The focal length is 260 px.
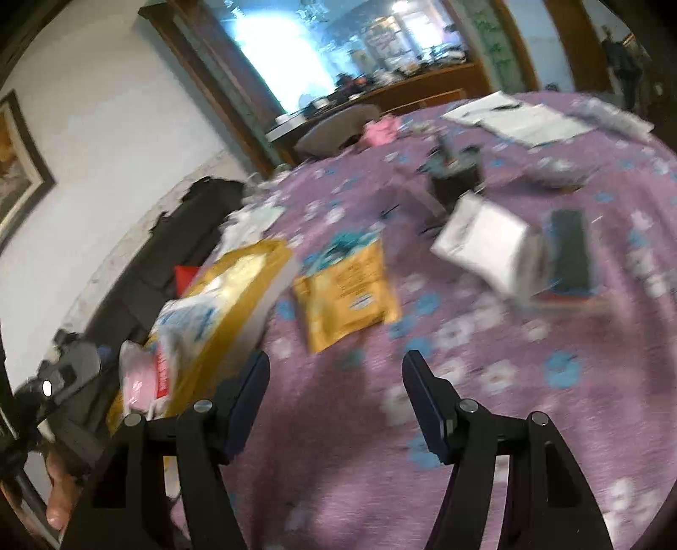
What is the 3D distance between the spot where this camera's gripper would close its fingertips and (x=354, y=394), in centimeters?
4.1

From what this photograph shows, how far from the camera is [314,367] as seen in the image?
184 millimetres

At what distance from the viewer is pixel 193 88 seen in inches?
49.55

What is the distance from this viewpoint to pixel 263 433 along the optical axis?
161mm

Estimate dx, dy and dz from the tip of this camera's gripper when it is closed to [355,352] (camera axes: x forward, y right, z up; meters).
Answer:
(0.048, 0.013, -0.009)

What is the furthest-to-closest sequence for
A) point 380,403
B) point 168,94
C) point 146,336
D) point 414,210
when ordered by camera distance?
point 168,94, point 146,336, point 414,210, point 380,403

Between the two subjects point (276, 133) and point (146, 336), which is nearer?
point (146, 336)

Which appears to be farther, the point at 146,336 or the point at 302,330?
the point at 146,336

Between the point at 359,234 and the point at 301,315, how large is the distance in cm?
9.7

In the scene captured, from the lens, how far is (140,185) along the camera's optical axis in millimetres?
1094

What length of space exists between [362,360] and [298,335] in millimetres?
67

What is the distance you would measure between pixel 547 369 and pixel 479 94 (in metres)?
1.201

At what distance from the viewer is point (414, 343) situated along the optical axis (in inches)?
6.25

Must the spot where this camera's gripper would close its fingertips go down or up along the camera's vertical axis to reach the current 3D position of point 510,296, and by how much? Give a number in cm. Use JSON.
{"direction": "up", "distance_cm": 3.0}

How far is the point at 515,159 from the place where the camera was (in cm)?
23.8

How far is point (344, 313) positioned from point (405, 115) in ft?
1.985

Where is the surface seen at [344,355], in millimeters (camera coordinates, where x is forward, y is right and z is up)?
(179, 6, -48)

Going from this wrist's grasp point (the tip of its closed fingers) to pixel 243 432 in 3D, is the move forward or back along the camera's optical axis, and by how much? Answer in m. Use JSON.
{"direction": "back", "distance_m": 0.056}

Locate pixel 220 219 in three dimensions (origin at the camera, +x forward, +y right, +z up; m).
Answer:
(1.299, -0.630, 0.366)

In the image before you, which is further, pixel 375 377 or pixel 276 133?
pixel 276 133

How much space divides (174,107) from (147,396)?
1.866 metres

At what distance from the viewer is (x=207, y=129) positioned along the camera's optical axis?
141.9 cm

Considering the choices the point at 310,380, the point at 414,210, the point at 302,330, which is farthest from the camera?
the point at 414,210

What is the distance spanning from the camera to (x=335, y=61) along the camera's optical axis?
1016 millimetres

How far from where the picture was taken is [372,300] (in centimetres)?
16.4

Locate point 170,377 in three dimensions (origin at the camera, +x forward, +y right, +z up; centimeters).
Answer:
(17.3, -13.4, -7.4)

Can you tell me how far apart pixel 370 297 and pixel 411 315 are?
0.035 meters
